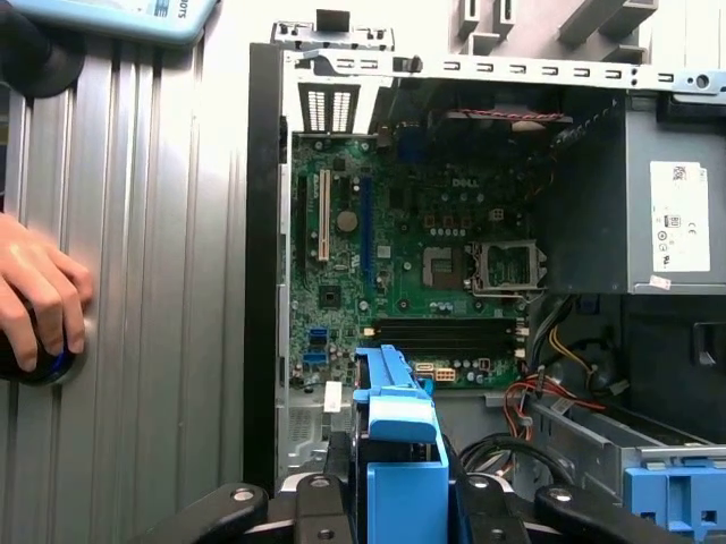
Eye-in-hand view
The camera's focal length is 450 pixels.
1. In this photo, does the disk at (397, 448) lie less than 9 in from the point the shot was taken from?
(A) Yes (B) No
A
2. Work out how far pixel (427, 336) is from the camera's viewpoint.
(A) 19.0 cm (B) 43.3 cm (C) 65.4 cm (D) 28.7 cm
B
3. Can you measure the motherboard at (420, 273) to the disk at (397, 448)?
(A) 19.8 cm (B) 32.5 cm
B
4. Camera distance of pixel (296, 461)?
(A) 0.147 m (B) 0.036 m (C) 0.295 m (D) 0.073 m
C
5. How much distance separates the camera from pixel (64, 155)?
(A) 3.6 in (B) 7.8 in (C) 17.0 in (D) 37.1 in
C
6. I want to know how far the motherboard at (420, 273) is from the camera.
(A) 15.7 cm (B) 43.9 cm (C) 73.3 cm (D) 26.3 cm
B
